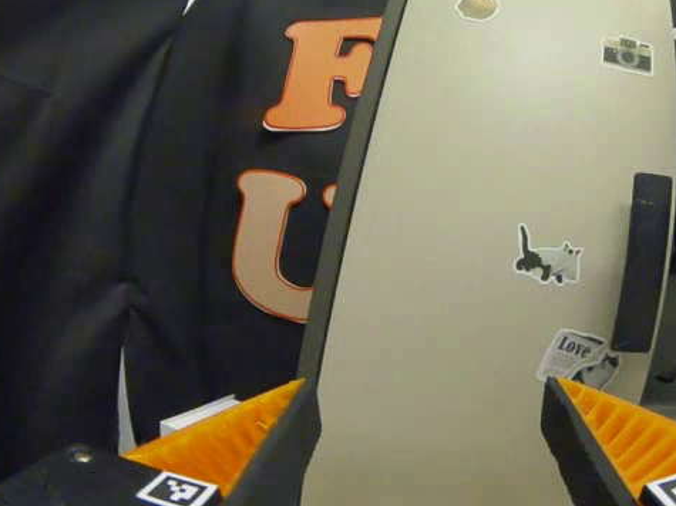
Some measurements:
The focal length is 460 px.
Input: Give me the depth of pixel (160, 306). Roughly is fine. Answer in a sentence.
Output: The camera depth at pixel (160, 306) is 97 cm.
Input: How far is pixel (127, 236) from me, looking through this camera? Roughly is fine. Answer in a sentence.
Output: Pixel (127, 236) appears at a camera distance of 95 cm.
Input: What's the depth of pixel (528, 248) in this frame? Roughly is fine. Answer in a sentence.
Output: The depth of pixel (528, 248) is 32 cm.
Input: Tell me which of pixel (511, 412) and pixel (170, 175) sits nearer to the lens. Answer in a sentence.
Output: Between pixel (511, 412) and pixel (170, 175), the one more in the foreground is pixel (511, 412).
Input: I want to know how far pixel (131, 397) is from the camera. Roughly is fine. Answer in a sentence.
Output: In this image, the depth of pixel (131, 397) is roughly 95 cm.
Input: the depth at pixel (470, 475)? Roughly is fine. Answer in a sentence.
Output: From the viewpoint of this photo, pixel (470, 475) is 33 cm away.
